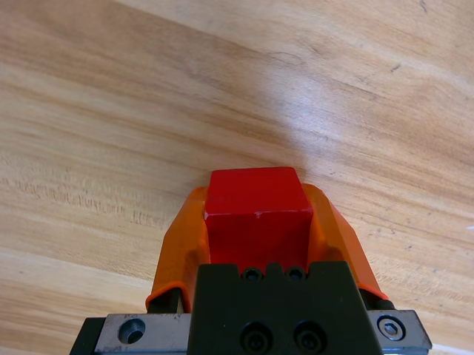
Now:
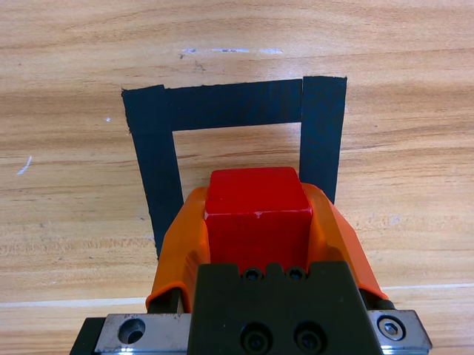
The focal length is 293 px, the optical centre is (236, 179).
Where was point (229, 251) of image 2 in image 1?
moved
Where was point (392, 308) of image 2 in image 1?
on the gripper
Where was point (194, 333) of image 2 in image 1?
on the gripper
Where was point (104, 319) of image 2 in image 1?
on the gripper
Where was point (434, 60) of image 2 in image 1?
out of view
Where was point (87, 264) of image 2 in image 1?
[431, 309]
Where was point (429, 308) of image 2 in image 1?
out of view
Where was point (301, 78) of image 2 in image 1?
out of view
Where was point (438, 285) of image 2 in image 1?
out of view
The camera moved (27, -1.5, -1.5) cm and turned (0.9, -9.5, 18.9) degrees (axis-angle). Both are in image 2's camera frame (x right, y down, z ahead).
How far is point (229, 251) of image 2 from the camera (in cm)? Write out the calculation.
In image 1: it moved, so can't triangulate
Depth by eye ≈ 11.4 cm
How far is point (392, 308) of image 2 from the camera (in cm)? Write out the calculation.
In image 1: it moves with the camera, so can't triangulate
Depth by eye ≈ 8.1 cm
